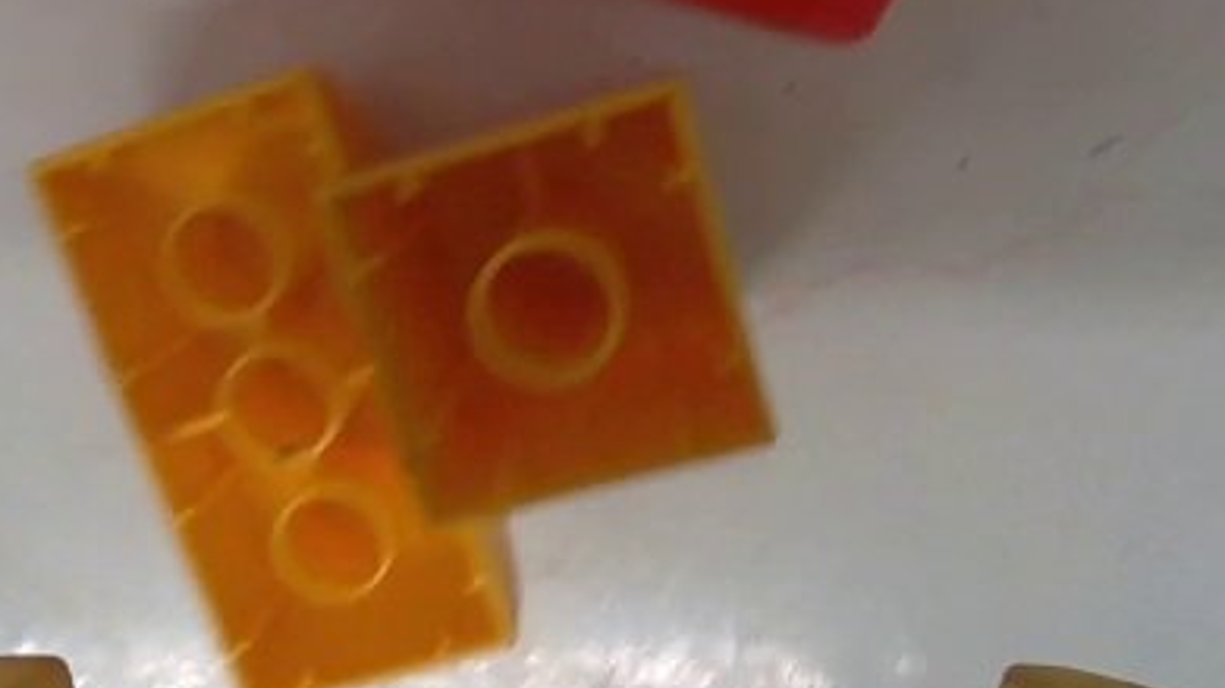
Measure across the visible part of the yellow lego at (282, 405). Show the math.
Real size ≈ 6.3 cm
Edges: (179, 116), (380, 678)
Size in the image = sqrt((380 - 179)^2 + (678 - 116)^2) = 597 px
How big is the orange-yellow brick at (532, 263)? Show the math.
Real size ≈ 3.1 cm
Edges: (497, 134), (592, 486)
Size in the image = sqrt((592 - 497)^2 + (486 - 134)^2) = 365 px
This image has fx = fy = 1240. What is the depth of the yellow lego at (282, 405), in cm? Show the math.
Depth = focal length * real size / size in the image = 1240 * 6.3 / 597 = 13.1 cm
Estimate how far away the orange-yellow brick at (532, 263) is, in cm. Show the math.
Depth = focal length * real size / size in the image = 1240 * 3.1 / 365 = 10.5 cm
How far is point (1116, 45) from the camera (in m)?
0.135
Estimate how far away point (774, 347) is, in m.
0.145
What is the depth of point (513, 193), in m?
0.106
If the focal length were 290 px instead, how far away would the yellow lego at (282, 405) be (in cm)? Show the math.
Depth = focal length * real size / size in the image = 290 * 6.3 / 597 = 3.1 cm
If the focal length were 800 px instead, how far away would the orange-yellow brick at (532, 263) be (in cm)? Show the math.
Depth = focal length * real size / size in the image = 800 * 3.1 / 365 = 6.8 cm
